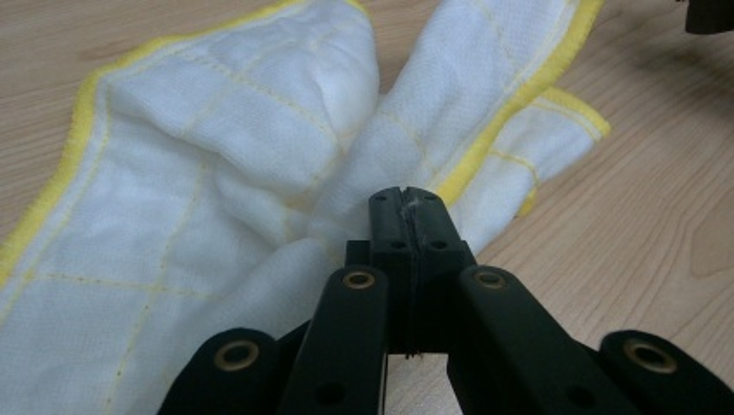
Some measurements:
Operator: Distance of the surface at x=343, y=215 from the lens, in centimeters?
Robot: approximately 10.0 cm
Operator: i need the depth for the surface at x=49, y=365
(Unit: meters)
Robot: approximately 0.104 m
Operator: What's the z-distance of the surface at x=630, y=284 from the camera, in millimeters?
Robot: approximately 150 mm
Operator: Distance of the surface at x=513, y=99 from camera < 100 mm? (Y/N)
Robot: N
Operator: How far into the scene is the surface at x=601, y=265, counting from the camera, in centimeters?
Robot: approximately 15.2 cm
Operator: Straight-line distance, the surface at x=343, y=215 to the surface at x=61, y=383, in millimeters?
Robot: approximately 90 mm
